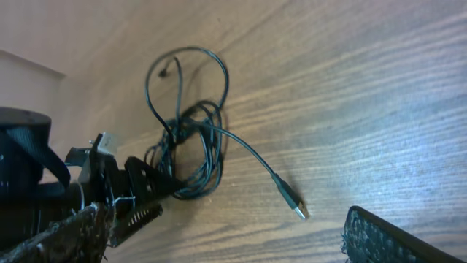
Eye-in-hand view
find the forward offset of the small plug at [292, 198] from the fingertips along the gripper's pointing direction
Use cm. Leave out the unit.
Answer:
11.9
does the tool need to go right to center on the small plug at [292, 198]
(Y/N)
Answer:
Y
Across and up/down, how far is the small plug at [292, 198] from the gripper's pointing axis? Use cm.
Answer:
right by 6.2, down by 9.2
